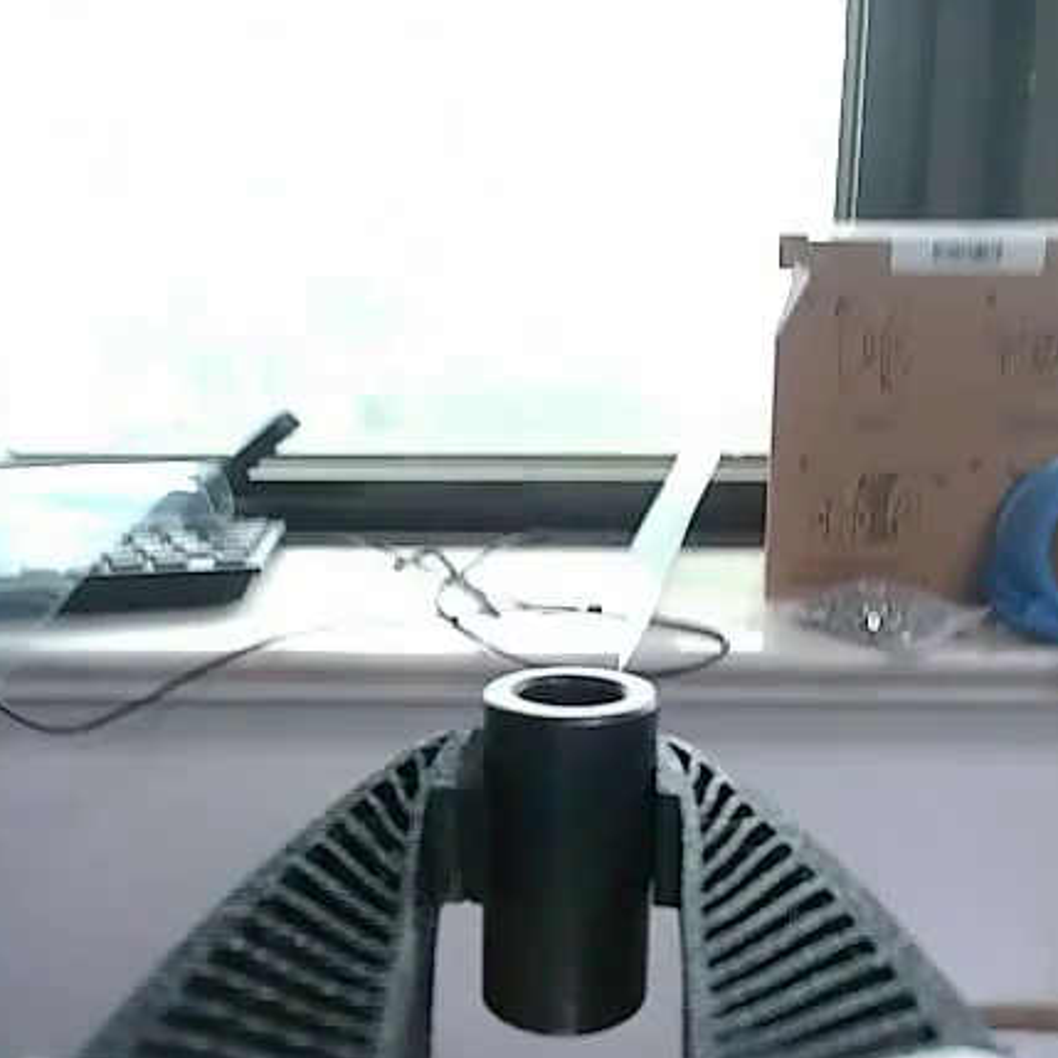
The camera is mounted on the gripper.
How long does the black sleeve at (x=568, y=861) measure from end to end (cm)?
Approximately 4.2 centimeters.

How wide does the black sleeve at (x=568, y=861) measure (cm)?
Approximately 1.9 centimeters.

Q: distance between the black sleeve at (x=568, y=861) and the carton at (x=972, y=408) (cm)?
Approximately 42.6 centimeters.

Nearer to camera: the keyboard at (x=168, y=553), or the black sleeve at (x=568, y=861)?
The black sleeve.

